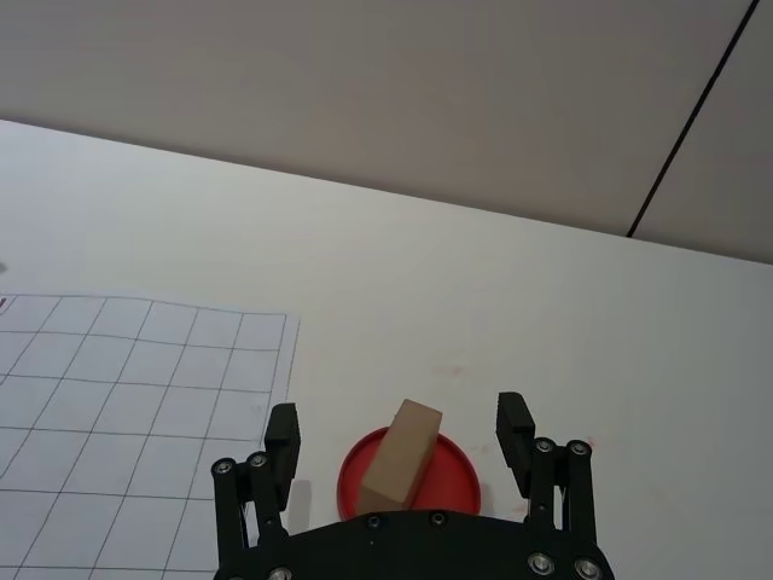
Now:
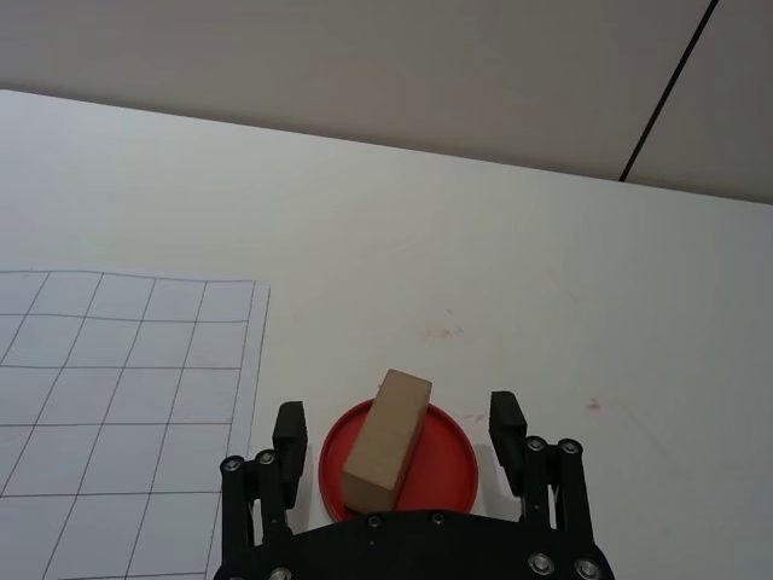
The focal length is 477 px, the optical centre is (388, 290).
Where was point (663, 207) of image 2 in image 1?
[667, 262]
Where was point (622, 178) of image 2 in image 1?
[630, 233]
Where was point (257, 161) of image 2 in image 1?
[293, 206]
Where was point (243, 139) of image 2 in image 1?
[280, 185]
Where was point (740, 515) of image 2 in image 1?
[731, 557]
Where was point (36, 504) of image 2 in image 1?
[90, 502]
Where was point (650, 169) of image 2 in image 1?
[656, 226]
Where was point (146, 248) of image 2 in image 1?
[192, 280]
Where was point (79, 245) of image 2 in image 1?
[133, 275]
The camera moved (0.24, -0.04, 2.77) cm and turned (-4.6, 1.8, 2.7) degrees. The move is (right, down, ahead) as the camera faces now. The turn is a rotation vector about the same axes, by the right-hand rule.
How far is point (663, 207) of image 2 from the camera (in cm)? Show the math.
In image 1: (667, 262)
Lens distortion: small
Corrected for the turn = (667, 262) rotated by (4.6, -1.8, -2.7) degrees = (647, 211)
Shift in x = 647 - 663 = -16 px
Pixels from centre = 647 - 388 = 259 px
Depth = (focal length × move right - pixels from centre × move ahead) / shift = (477 × 0.24 - 259 × 2.77) / (-16) = (114.48 - 717.43) / (-16) = -602.95 / (-16) = 37.7 cm
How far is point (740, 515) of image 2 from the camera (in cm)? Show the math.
In image 1: (731, 557)
Lens distortion: small
Corrected for the turn = (731, 557) rotated by (4.6, -1.8, -2.7) degrees = (707, 489)
Shift in x = 707 - 740 = -33 px
Pixels from centre = 707 - 388 = 319 px
Depth = (focal length × move right - pixels from centre × move ahead) / shift = (477 × 0.24 - 319 × 2.77) / (-33) = (114.48 - 883.63) / (-33) = -769.15 / (-33) = 23.3 cm
